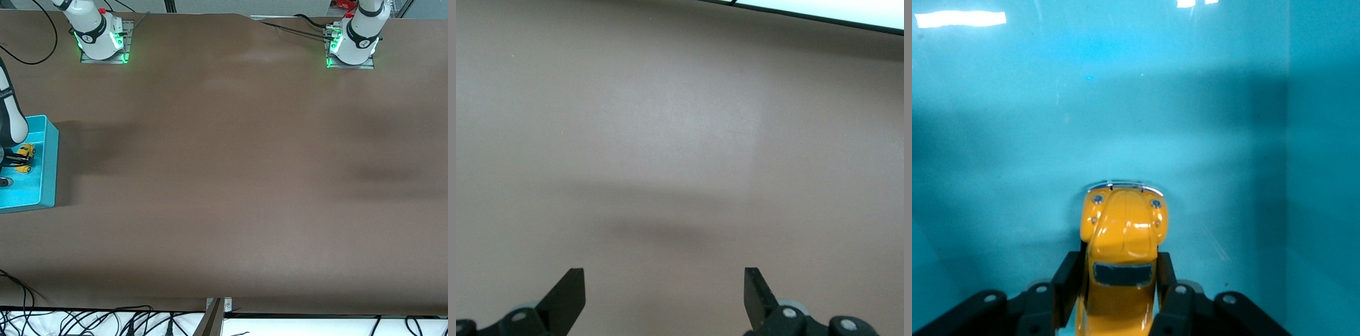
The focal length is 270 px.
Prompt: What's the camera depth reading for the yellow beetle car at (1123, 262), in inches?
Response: 5.3 inches.

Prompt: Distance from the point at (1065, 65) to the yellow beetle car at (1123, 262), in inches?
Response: 4.0 inches.

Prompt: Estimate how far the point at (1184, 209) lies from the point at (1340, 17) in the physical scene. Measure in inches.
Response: 4.8 inches.

